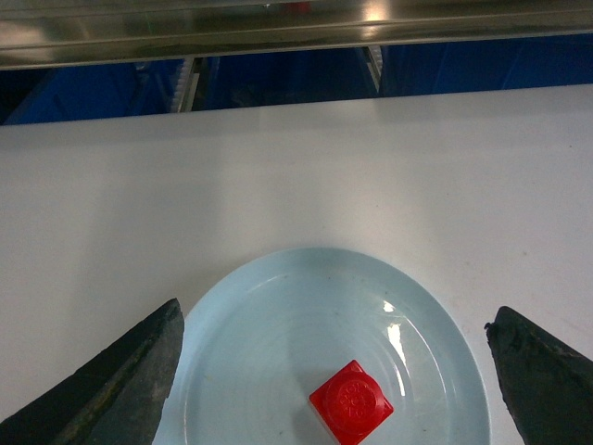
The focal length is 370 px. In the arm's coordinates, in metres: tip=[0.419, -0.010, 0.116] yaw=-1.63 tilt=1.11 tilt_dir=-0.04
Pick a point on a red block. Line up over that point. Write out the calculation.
Red block: pixel (352, 401)
Where the gripper would land: (328, 383)
Error right in the image ≈ 0.011 m
Error up in the image ≈ -0.009 m
Image right, in the arm's axes = (cos(yaw), sin(yaw)) = (cos(-1.63), sin(-1.63)) = (-0.059, -0.998)
Image up, in the arm's axes = (-sin(yaw), cos(yaw)) = (0.998, -0.059)
Move = error right × image right + error up × image up = 0.011 × (-0.059, -0.998) + (-0.009) × (0.998, -0.059) = (-0.010, -0.010) m
Target = tip + move = (0.419, -0.010) + (-0.010, -0.010) = (0.409, -0.020) m
Length of the move = √((-0.010)² + (-0.010)²) = 0.014 m
Lined up before moving (within 0.02 m)? 0.014 < 0.02, so yes
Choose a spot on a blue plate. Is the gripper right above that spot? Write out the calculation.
Blue plate: pixel (242, 372)
Where the gripper would land: (328, 383)
Error right in the image ≈ -0.051 m
Error up in the image ≈ 0.014 m
Image right, in the arm's axes = (cos(yaw), sin(yaw)) = (cos(-1.63), sin(-1.63)) = (-0.059, -0.998)
Image up, in the arm's axes = (-sin(yaw), cos(yaw)) = (0.998, -0.059)
Move = error right × image right + error up × image up = -0.051 × (-0.059, -0.998) + 0.014 × (0.998, -0.059) = (0.017, 0.050) m
Target = tip + move = (0.419, -0.010) + (0.017, 0.050) = (0.436, 0.040) m
Length of the move = √(0.017² + 0.050²) = 0.053 m
Lined up (within 0.02 m)? 0.053 ≥ 0.02, so no
